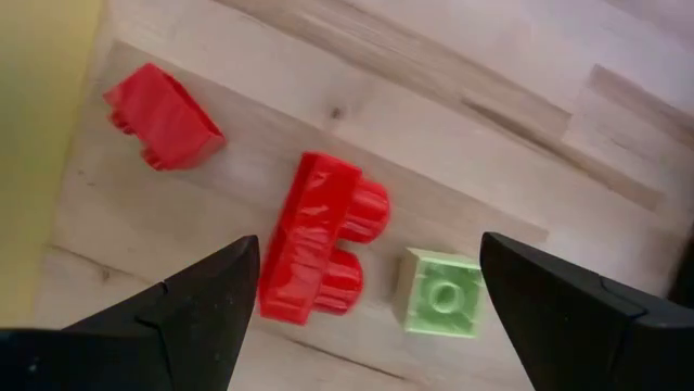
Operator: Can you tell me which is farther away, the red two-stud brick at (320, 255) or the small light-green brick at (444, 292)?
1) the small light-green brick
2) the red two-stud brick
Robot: 1
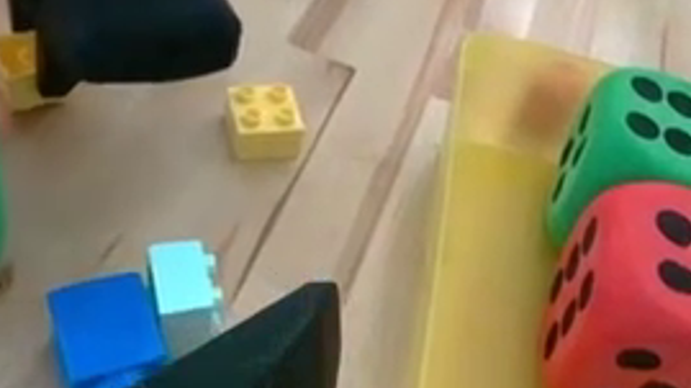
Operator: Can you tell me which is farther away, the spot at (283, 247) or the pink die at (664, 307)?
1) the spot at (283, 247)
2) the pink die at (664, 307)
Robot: 1
